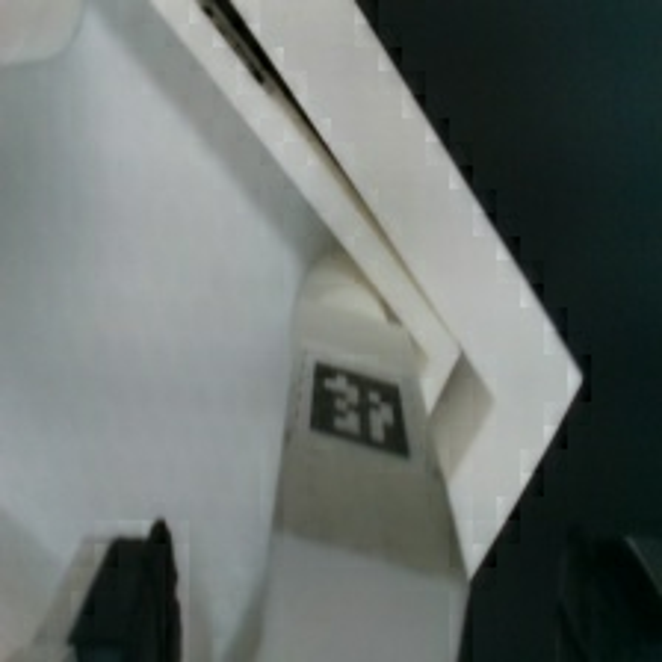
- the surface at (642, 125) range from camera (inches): 6
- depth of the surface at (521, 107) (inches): 6
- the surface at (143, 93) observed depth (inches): 6
